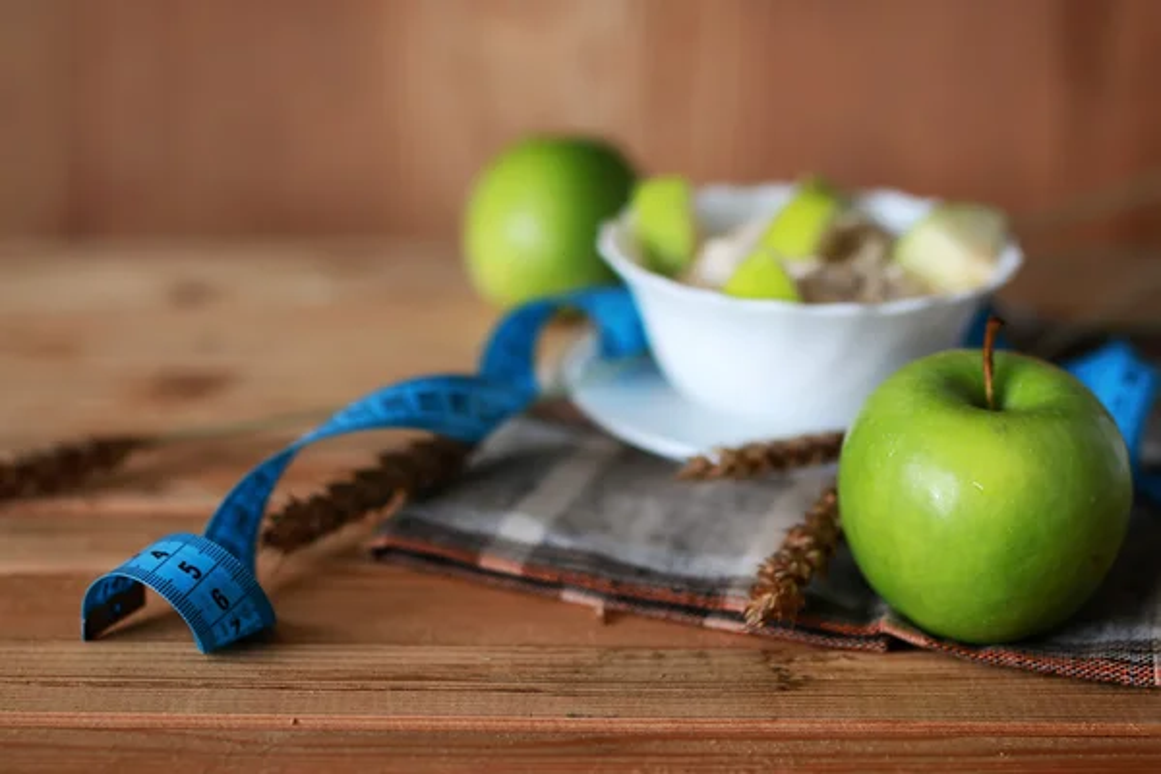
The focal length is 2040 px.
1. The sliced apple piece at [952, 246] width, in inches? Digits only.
1.4
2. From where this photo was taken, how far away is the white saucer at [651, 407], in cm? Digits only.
66.5
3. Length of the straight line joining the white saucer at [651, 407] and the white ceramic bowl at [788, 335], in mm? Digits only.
63
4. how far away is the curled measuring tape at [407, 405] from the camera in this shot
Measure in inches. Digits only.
24.8
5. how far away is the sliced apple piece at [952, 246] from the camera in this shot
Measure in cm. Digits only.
64.7
